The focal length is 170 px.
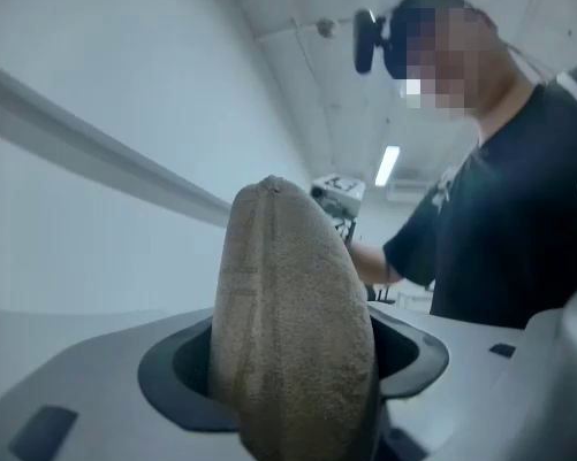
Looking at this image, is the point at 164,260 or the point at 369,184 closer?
the point at 164,260

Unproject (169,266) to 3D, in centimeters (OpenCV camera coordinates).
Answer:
(-72.3, 22.8, 95.0)

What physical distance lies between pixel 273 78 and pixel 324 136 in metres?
1.32

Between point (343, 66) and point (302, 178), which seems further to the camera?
point (302, 178)

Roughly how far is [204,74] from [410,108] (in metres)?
2.75

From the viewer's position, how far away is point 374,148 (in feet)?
9.71

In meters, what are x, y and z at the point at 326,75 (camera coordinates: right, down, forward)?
(0.467, -1.922, 1.657)

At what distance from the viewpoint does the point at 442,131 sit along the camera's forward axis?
210.1 cm

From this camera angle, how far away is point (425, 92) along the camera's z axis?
1.57 m

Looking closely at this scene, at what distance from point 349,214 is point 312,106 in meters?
2.52

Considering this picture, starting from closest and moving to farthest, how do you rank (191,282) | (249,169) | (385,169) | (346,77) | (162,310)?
1. (162,310)
2. (191,282)
3. (249,169)
4. (346,77)
5. (385,169)

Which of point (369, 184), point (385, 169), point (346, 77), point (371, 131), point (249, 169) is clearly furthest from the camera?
point (369, 184)

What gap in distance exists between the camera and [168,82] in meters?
0.60

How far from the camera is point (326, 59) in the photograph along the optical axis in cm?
145.2

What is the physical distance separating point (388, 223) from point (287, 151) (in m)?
3.57

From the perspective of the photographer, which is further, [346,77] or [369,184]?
[369,184]

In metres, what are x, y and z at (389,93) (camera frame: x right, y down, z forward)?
(1.393, -1.861, 1.762)

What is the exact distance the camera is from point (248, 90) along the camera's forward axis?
1238 millimetres

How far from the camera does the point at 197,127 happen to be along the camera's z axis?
0.85 metres

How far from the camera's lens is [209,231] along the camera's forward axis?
1261mm

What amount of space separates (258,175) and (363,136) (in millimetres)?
2249

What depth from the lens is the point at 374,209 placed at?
462.4cm

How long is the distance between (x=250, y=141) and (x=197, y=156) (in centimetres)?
64.5
